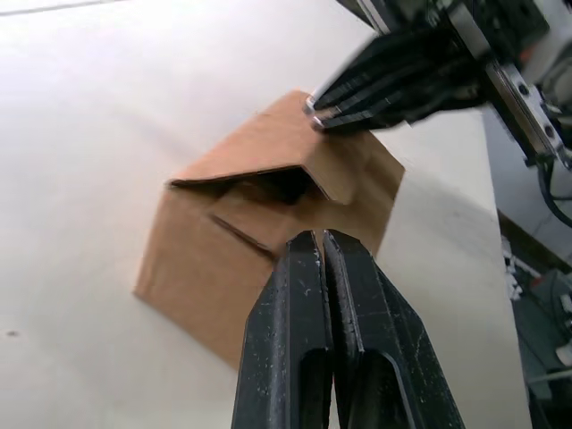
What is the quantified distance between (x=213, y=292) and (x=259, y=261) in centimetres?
2.4

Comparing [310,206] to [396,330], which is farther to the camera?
[310,206]

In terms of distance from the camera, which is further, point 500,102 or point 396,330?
point 500,102

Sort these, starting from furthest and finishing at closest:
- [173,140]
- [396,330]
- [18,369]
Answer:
1. [173,140]
2. [18,369]
3. [396,330]

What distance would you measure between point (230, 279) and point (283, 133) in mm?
56

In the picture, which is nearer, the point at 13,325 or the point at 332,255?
the point at 332,255

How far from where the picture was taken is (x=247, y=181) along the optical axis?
0.12m

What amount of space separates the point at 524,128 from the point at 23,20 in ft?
0.92

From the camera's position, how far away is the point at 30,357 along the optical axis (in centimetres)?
11.2

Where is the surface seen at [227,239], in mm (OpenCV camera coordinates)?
(-19, 8, 114)

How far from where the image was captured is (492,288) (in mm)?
271

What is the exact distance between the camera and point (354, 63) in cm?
12.6

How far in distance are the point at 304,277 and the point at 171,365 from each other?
0.280ft

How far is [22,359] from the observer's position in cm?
11.1

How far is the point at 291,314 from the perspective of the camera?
6.1 cm

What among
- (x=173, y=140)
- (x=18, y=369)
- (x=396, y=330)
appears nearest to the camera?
(x=396, y=330)

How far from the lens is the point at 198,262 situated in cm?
12.1

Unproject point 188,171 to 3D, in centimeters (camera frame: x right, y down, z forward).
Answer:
(-3.3, -1.4, 11.7)

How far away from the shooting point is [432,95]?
0.444ft

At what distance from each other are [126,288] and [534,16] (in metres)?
0.19

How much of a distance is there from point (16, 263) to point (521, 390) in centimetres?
27.2

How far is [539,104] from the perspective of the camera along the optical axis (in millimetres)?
139

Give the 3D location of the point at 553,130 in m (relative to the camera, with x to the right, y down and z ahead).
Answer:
(0.108, -0.033, 0.140)
